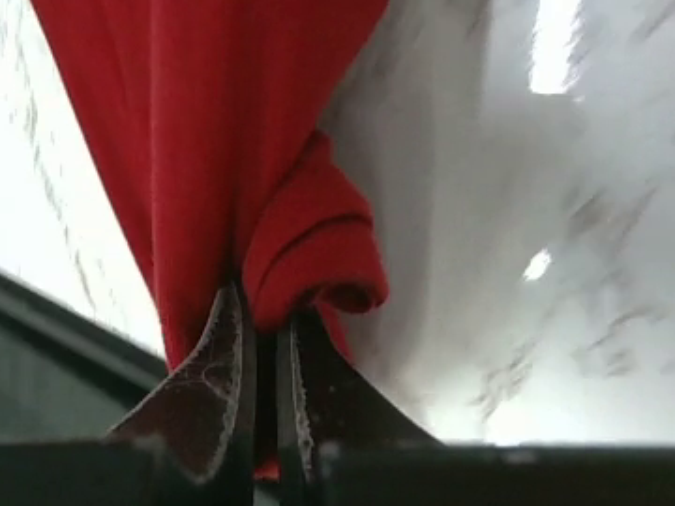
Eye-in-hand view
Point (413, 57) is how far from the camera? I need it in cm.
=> It's 16.7 centimeters away.
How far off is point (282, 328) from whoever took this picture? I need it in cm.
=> It's about 11.8 centimeters away.
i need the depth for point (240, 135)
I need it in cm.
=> Point (240, 135) sits about 14.9 centimeters away.
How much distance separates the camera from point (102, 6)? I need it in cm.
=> Close to 22.0 centimeters.
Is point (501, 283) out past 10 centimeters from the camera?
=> Yep.
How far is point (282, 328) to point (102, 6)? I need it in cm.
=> roughly 15.0 centimeters
